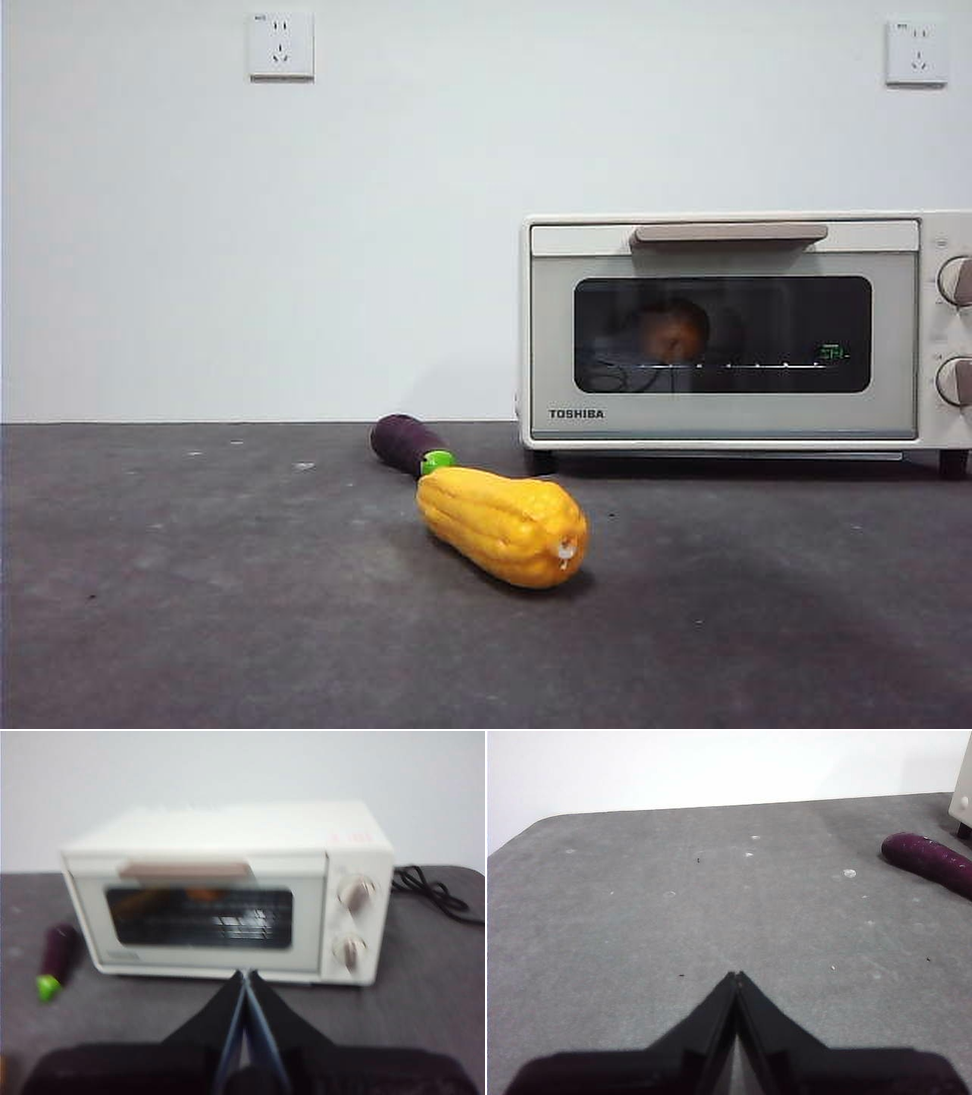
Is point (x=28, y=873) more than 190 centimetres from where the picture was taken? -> Nope
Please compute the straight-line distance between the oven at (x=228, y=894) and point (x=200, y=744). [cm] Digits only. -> 44.4
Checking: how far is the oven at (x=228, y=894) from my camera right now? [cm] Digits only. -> 38.3
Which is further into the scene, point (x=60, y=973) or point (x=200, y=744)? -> point (x=200, y=744)
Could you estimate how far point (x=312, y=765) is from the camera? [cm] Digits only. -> 69.3
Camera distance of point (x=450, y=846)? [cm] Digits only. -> 76.6
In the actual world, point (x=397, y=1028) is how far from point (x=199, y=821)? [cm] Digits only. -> 35.6
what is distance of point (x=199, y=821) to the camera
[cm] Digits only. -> 46.1
